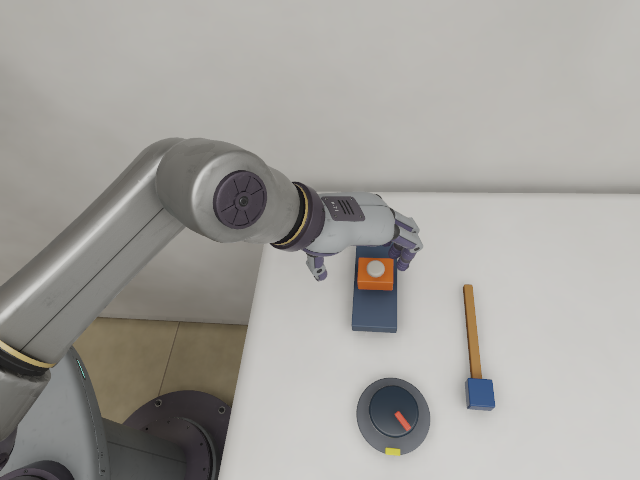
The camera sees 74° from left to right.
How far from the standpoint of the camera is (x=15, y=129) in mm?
887

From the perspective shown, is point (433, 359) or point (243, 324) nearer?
point (433, 359)

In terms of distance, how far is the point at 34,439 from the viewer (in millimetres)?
786

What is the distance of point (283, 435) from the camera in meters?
0.617

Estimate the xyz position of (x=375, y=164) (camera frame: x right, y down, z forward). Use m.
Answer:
(0.113, -0.154, 0.871)

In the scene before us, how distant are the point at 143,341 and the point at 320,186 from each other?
1210 millimetres

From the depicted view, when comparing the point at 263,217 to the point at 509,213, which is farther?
the point at 509,213

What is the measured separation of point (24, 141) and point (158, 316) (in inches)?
39.24

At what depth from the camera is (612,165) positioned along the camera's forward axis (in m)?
0.811

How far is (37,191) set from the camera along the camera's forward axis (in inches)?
42.24

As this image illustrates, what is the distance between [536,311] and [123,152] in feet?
2.805

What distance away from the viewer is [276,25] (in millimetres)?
638

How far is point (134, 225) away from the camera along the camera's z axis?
34.7 centimetres

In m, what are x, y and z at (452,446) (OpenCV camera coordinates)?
(0.182, 0.283, 0.586)

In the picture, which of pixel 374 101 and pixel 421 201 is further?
pixel 421 201

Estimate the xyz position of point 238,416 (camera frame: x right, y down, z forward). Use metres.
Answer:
(-0.122, 0.265, 0.641)

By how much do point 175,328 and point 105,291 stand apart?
1.519m

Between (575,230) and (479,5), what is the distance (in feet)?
1.351

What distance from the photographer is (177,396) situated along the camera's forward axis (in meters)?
1.571

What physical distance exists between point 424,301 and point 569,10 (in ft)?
1.516

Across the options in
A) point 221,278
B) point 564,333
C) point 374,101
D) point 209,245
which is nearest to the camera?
point 564,333

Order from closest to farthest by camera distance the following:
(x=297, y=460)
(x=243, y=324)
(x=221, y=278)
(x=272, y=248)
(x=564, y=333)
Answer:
(x=297, y=460), (x=564, y=333), (x=272, y=248), (x=221, y=278), (x=243, y=324)

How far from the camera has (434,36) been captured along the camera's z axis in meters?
0.629
